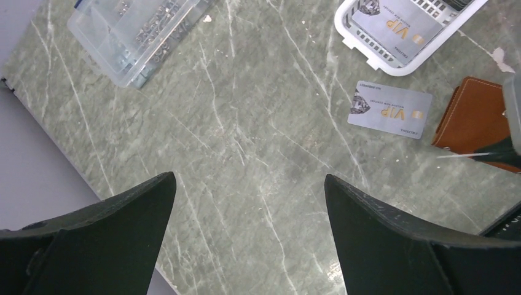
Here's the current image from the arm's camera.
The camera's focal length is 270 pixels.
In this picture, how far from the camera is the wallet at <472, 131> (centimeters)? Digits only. 28.3
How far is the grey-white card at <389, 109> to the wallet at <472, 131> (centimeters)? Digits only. 8.6
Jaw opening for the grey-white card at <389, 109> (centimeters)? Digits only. 5.3
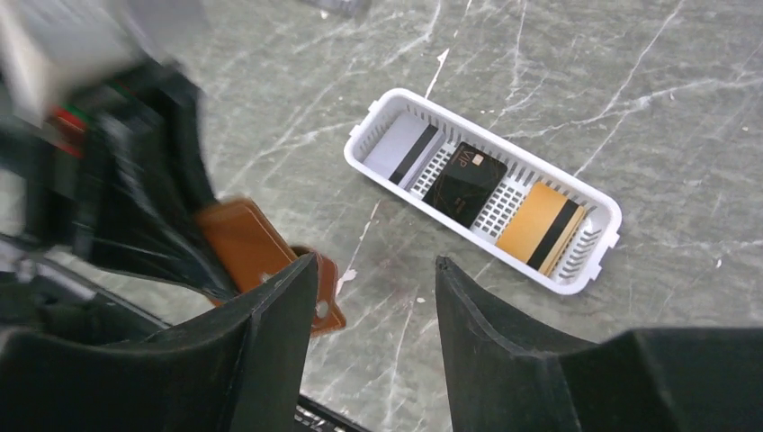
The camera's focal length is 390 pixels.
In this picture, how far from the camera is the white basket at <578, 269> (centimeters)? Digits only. 36.7
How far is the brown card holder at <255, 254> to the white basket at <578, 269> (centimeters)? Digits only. 29.8
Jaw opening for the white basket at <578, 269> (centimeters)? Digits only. 10.7
